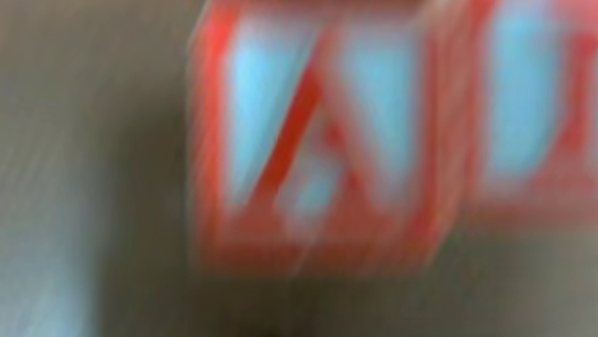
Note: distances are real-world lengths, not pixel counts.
* **point <66, 68> → point <166, 309> length:** 4.5 centimeters
* **distance camera to point <249, 309>:** 9.6 centimeters
* **3D dist point <249, 309> to point <58, 197>:** 3.8 centimeters
* **depth at point <558, 307>:** 9.9 centimeters
